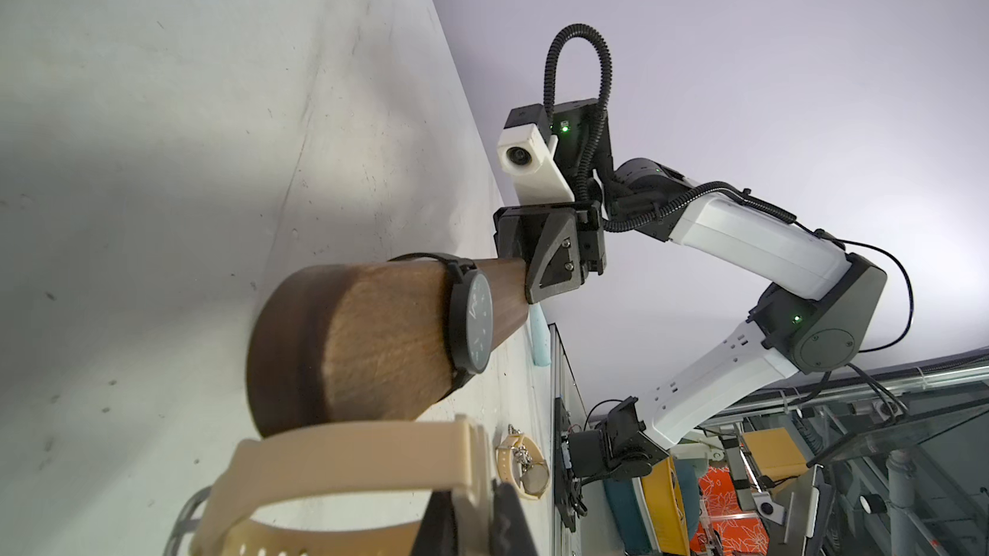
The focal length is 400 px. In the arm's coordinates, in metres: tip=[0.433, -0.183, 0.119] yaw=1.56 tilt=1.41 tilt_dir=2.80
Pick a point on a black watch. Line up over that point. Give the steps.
Black watch: at (474, 324)
Spot straight below the gripper: (191, 548)
Offset right in the picture: about 0.029 m
Offset up in the picture: about 0.075 m
Picture right, in the arm's axes = (cos(yaw), sin(yaw)) = (cos(1.56), sin(1.56)) = (0.011, 1.000)
Picture up, in the arm's axes = (-sin(yaw), cos(yaw)) = (-1.000, 0.011)
Move = offset right * picture right + offset up * picture up = 0.029 * (0.011, 1.000) + 0.075 * (-1.000, 0.011) = (-0.075, 0.030) m
Target = tip + move = (0.433, -0.183) + (-0.075, 0.030) = (0.358, -0.153) m
Distance to move = sqrt((-0.075)^2 + 0.030^2) = 0.081 m
Already lined up (within 0.02 m)? 0.081 >= 0.02, so no
